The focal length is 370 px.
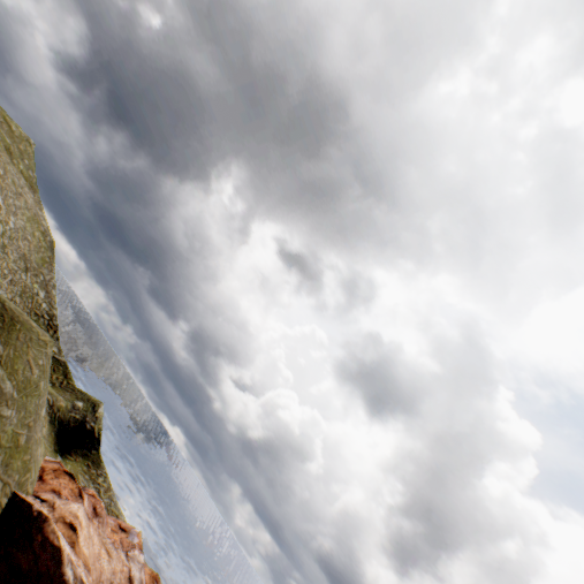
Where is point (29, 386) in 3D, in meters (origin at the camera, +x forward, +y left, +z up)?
(24.32, 16.70, -5.81)

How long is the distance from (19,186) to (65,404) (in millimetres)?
34334

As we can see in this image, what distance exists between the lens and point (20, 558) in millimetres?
21129

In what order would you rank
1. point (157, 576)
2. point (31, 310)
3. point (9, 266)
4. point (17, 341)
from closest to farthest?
point (17, 341)
point (157, 576)
point (9, 266)
point (31, 310)

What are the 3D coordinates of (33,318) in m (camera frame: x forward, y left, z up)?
(47.81, 32.71, -3.00)

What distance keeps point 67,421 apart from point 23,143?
190ft

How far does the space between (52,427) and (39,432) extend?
12991 mm

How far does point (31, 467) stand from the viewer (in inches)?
959

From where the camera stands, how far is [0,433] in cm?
2138

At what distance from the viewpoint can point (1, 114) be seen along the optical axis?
65.2 meters

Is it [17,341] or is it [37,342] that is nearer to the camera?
[17,341]

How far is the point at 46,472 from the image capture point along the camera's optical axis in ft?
90.3

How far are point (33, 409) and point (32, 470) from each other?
12.6 feet

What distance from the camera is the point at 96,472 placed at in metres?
39.9

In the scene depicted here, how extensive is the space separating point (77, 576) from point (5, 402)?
10574 mm

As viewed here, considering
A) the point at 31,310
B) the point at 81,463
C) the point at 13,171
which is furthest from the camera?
the point at 13,171

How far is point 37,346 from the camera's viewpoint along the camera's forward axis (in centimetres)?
2556

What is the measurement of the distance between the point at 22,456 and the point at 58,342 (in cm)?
3001

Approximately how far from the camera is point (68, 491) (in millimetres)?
27326

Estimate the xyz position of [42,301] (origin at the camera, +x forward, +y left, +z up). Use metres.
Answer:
(50.20, 33.41, -0.86)

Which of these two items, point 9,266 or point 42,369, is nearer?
point 42,369

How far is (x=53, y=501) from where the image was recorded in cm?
2449
